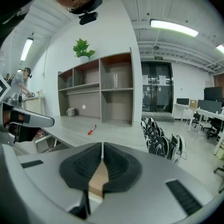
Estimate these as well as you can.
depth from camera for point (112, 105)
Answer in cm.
62.4 cm
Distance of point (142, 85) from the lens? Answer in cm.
290.1 cm
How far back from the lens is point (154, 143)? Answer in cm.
78.9 cm
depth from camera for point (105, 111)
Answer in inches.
23.6 in
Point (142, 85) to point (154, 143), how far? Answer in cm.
283.5 cm
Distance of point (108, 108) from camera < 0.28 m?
no
